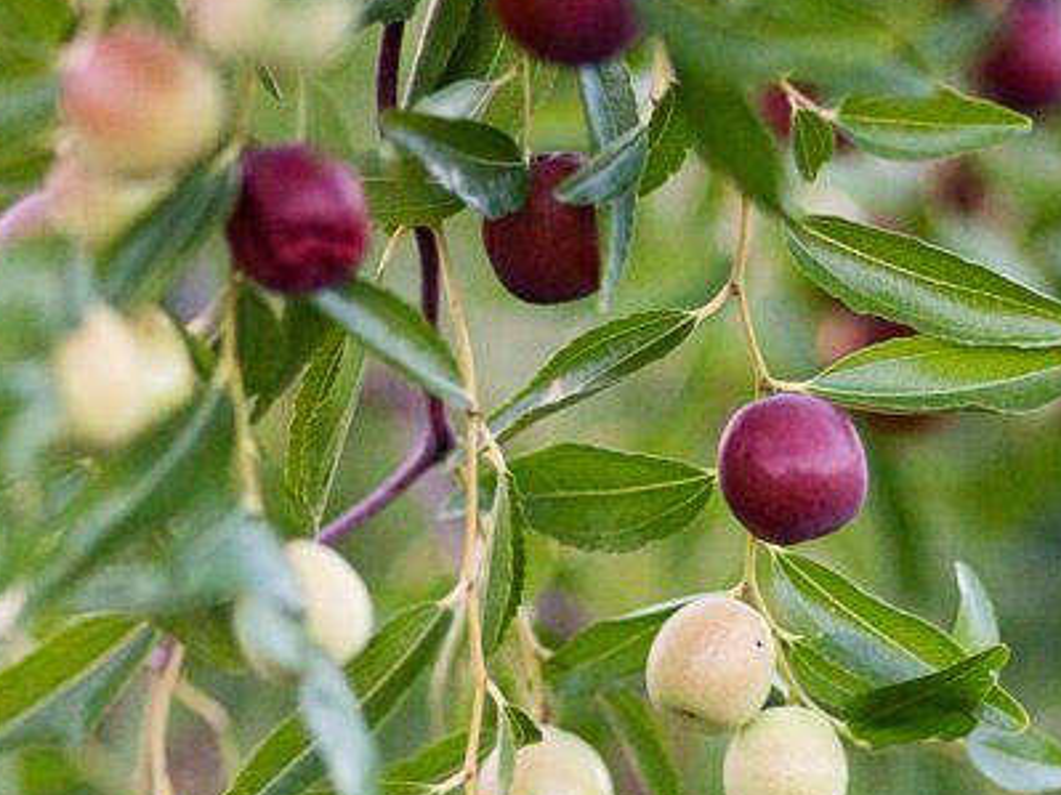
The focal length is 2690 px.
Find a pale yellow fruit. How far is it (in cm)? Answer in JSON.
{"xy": [139, 102], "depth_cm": 28.4}
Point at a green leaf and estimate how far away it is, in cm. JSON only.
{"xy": [958, 376], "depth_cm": 36.7}
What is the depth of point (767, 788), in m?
0.352
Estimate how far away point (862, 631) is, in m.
0.375
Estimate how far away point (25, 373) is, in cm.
28.2
